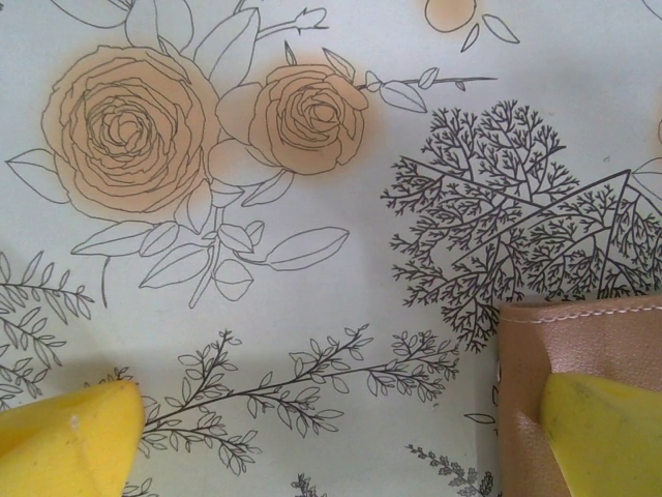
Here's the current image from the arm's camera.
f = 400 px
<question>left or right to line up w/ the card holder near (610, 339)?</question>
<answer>right</answer>
